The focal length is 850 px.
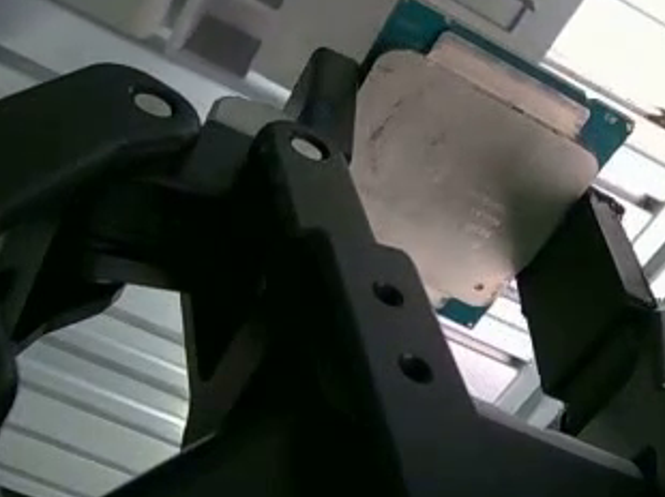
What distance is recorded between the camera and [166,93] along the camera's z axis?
11.2cm

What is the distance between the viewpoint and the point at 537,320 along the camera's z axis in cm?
14.7

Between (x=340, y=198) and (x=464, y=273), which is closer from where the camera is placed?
(x=340, y=198)

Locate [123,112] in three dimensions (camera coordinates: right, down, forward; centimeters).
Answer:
(-2.5, -1.7, 10.4)

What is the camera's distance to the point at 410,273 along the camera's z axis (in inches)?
3.75

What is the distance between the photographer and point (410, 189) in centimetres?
14.9

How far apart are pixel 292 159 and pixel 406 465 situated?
0.163 feet

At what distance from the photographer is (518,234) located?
0.499ft

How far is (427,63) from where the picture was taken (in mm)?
135

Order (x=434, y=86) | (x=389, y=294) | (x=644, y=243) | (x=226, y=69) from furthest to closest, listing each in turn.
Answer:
(x=644, y=243) → (x=226, y=69) → (x=434, y=86) → (x=389, y=294)

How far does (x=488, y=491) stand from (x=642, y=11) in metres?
0.320

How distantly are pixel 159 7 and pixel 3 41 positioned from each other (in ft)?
0.647

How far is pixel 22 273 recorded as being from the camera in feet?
0.303

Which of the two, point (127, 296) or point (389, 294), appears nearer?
point (389, 294)

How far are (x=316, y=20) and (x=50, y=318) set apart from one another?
276mm

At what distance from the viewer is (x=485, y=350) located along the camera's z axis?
0.464 meters

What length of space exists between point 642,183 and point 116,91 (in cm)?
33.4

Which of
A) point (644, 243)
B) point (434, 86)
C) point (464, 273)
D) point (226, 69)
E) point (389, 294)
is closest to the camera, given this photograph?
point (389, 294)

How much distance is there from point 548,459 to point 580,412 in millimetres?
39

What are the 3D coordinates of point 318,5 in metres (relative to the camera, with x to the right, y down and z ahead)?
(-0.006, -0.102, 0.352)

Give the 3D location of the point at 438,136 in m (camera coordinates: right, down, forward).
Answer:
(0.018, -0.019, 0.142)

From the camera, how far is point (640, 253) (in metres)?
0.412

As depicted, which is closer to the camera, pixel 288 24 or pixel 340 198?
pixel 340 198
